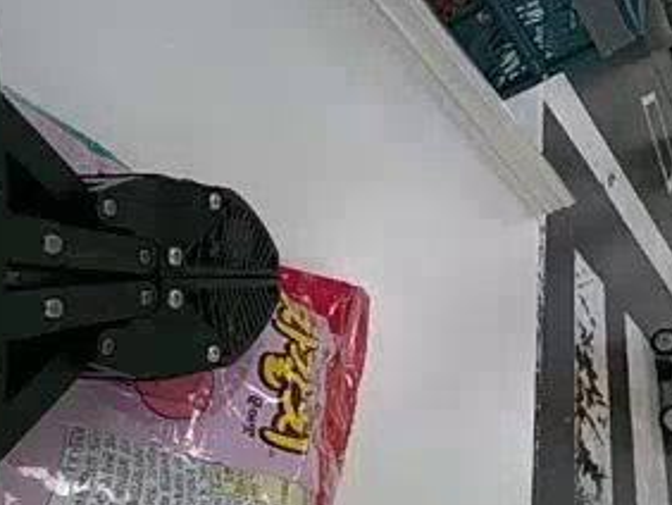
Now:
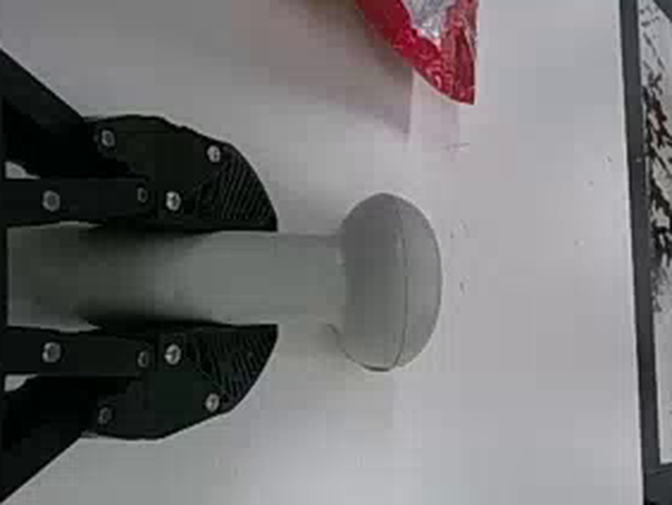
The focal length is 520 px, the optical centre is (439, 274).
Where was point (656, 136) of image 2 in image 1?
[586, 395]
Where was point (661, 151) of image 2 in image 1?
[590, 410]
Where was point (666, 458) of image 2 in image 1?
out of view
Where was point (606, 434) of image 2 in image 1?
out of view
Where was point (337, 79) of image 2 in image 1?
out of view
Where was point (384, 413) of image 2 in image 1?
out of view
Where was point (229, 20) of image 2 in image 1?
out of view
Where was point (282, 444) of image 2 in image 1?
out of view
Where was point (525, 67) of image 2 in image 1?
out of view
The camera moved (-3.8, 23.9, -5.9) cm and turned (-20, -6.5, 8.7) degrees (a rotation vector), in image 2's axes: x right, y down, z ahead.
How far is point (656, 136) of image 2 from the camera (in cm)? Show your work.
Same point in image 1: (586, 395)
Lens distortion: small
With the camera's turn undone = (586, 395) rotated by (20, 6.5, -8.7) degrees = (654, 184)
Parallax in y = 184 − 136 = 48 px
Pixels from centre = 184 − 274 = -90 px
Depth = (focal length × move down − pixels from centre × move ahead) / parallax = (520 × 23.9 − (-90) × (-5.9)) / 48 = (12428 − 531) / 48 = 11897 / 48 = 247.9 cm
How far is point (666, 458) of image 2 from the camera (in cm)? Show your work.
Same point in image 1: out of view, so can't triangulate
Depth by eye ≈ 208.9 cm
